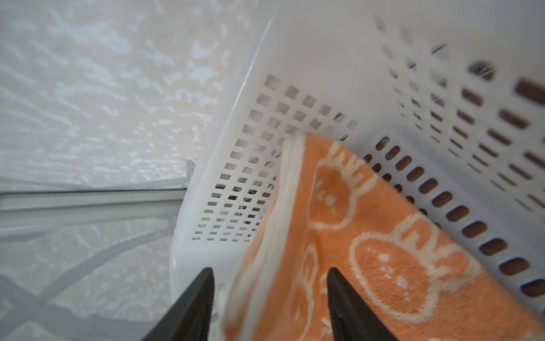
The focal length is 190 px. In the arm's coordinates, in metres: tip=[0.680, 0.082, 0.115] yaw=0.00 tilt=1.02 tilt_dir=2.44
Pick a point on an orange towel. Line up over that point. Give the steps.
Orange towel: at (368, 236)
Going straight down, the gripper lands at: (334, 257)
Error right in the picture: about 0.022 m
Error up in the picture: about 0.015 m
Picture right, in the arm's axes = (cos(yaw), sin(yaw)) = (cos(0.00), sin(0.00)) = (1.000, 0.000)
Picture up, in the arm's axes = (-sin(yaw), cos(yaw)) = (0.000, 1.000)
Move = error right * picture right + error up * picture up = 0.022 * (1.000, 0.000) + 0.015 * (0.000, 1.000) = (0.022, 0.015) m
New position = tip + move = (0.680, 0.082) + (0.022, 0.015) = (0.702, 0.097) m
Distance to move = sqrt(0.022^2 + 0.015^2) = 0.027 m
Lined up to begin with (within 0.02 m)? 0.027 >= 0.02, so no
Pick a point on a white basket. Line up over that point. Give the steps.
White basket: at (224, 141)
Going straight down, the gripper lands at: (334, 257)
Error right in the picture: about -0.033 m
Error up in the picture: about 0.071 m
Picture right, in the arm's axes = (cos(yaw), sin(yaw)) = (cos(0.00), sin(0.00)) = (1.000, 0.000)
Picture up, in the arm's axes = (-sin(yaw), cos(yaw)) = (0.000, 1.000)
Move = error right * picture right + error up * picture up = -0.033 * (1.000, 0.000) + 0.071 * (0.000, 1.000) = (-0.033, 0.071) m
New position = tip + move = (0.680, 0.082) + (-0.033, 0.071) = (0.647, 0.153) m
Distance to move = sqrt((-0.033)^2 + 0.071^2) = 0.078 m
Lined up to begin with (within 0.02 m)? 0.078 >= 0.02, so no
